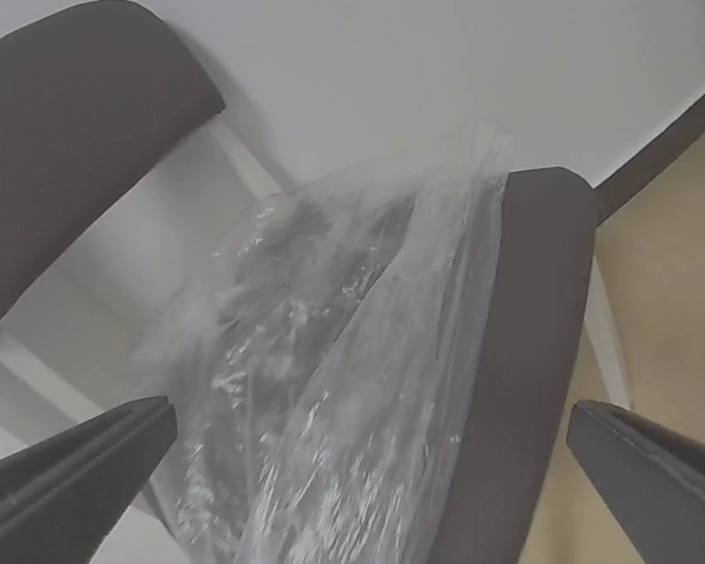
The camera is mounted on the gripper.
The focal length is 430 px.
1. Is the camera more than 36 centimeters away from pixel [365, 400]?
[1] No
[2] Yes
[1]
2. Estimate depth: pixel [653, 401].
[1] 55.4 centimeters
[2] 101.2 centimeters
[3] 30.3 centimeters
[1]
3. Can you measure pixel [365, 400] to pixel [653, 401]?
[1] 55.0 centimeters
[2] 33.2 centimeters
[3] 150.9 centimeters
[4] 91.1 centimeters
[1]
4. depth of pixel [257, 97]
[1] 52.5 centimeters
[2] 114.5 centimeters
[1]
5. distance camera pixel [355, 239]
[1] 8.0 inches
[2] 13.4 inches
[2]
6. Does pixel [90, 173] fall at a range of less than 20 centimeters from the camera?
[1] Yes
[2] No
[2]
